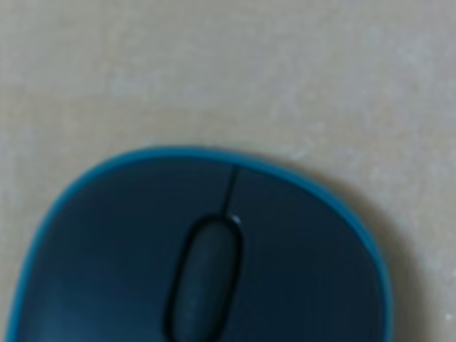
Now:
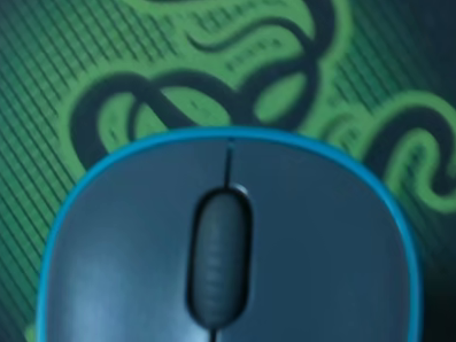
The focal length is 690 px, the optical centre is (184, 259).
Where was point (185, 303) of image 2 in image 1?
moved
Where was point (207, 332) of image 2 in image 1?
moved
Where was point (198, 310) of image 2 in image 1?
moved
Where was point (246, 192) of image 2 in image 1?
moved
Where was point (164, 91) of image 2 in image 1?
out of view
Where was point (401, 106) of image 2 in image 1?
out of view
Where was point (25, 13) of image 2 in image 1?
out of view
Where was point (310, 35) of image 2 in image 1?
out of view
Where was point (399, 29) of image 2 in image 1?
out of view
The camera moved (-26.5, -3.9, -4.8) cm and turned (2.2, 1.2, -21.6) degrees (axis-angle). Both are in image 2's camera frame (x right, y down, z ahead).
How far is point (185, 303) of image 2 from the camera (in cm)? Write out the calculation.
Match in image 1: it moved, so can't triangulate
Depth ≈ 10.3 cm
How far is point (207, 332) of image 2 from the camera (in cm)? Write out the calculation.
Match in image 1: it moved, so can't triangulate
Depth ≈ 10.2 cm
